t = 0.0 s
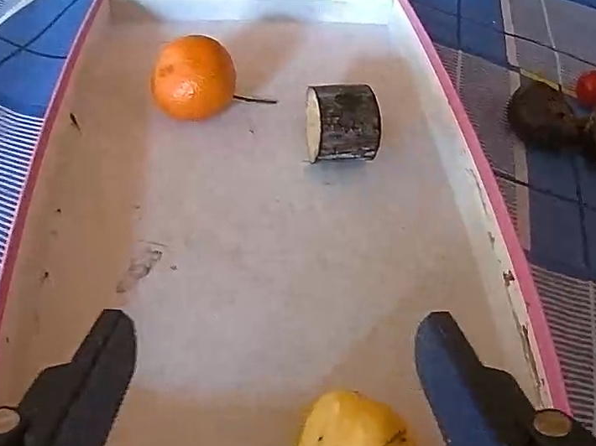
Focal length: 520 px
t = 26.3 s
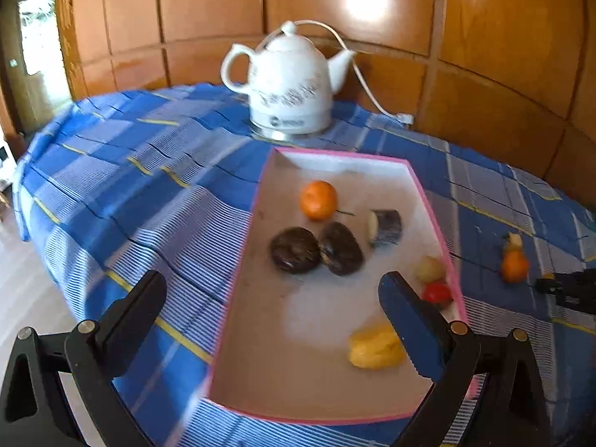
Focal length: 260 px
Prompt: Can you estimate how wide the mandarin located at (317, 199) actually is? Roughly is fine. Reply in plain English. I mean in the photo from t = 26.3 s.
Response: 4 cm or so.

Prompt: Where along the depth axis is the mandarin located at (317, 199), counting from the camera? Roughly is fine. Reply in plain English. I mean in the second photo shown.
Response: Looks like 25 cm.

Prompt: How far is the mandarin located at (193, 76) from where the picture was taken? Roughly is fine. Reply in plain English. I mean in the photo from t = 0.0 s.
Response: 23 cm.

